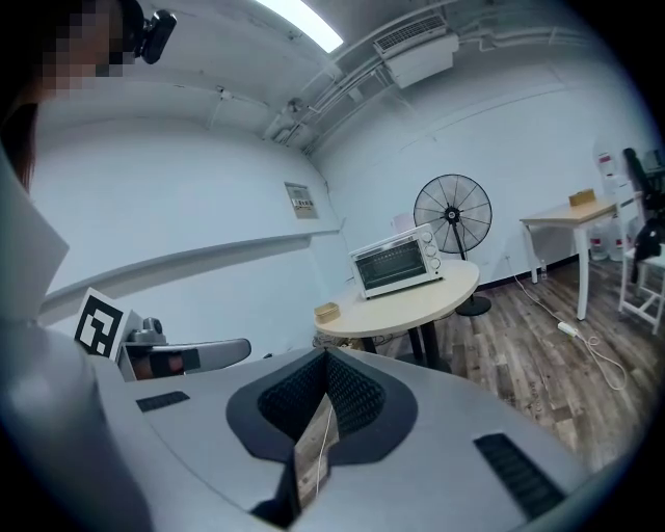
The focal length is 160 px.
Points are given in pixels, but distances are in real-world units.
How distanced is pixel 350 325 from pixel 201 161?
1.830m

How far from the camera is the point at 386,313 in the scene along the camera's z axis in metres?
0.567

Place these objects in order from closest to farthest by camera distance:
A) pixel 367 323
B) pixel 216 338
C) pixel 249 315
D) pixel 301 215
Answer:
pixel 367 323
pixel 216 338
pixel 249 315
pixel 301 215

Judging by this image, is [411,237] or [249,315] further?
[249,315]

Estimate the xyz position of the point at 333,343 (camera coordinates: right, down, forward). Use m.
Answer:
(0.024, 0.752, 1.488)

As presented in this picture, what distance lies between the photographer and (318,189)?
2.324m

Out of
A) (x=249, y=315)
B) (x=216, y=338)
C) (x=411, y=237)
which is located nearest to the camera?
(x=411, y=237)

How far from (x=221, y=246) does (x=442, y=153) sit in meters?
2.621

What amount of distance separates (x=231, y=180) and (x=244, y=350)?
1714 mm

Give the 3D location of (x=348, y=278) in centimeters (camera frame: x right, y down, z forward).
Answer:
(26.9, 15.4, 232.5)

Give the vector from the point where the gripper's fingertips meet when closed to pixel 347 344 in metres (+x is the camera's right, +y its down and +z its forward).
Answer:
(0.180, 0.721, 1.397)

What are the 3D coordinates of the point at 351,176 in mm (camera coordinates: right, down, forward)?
(326, -1434, 2204)

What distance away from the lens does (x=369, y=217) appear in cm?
221.0

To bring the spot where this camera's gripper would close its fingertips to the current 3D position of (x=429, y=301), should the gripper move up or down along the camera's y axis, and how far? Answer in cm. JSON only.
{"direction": "down", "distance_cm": 6.5}

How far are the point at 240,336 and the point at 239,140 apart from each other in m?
2.140

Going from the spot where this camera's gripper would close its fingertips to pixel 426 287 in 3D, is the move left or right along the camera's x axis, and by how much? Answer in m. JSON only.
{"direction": "right", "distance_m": 0.442}

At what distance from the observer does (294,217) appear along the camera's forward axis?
179.4 cm

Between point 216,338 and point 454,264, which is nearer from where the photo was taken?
point 454,264

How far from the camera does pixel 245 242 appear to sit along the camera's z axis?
1.310m

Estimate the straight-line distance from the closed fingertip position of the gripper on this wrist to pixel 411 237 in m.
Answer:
0.696

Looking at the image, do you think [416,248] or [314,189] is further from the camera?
[314,189]

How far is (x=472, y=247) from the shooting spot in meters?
1.209

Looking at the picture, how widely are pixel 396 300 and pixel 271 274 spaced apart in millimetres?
1232

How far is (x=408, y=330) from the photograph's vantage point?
108.1 cm

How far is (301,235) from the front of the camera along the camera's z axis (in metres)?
1.863

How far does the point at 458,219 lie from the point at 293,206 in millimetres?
1839

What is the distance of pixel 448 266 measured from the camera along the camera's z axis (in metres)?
0.782
